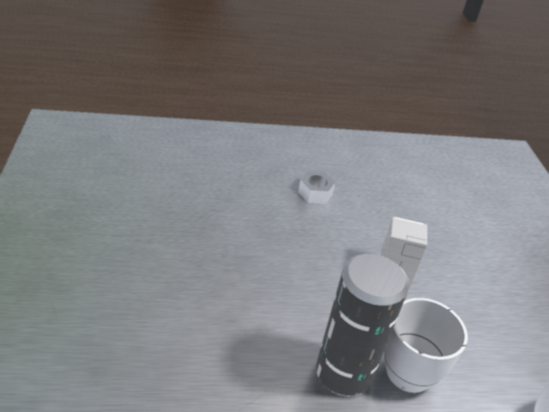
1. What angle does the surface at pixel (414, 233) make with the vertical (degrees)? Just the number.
90
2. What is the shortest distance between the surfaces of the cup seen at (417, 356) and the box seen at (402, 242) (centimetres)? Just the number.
7
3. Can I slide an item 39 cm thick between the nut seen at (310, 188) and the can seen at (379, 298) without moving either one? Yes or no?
No
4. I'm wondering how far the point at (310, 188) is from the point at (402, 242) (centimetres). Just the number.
16
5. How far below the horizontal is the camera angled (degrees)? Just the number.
40
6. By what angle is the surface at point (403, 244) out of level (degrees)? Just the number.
89
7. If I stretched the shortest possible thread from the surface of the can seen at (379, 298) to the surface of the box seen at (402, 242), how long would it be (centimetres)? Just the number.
10
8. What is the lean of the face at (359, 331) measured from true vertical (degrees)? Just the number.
0
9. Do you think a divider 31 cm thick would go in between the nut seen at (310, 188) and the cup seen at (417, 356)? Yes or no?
No
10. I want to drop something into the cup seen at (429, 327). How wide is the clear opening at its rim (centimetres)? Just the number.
6
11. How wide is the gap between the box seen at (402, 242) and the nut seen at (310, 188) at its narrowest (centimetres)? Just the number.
11
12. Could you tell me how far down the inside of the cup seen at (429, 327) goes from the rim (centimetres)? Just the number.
6
